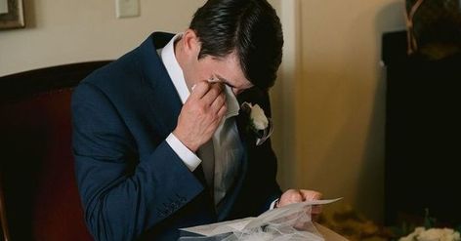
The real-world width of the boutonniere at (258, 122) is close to 0.05 m.
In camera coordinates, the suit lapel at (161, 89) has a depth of 2.01 m.
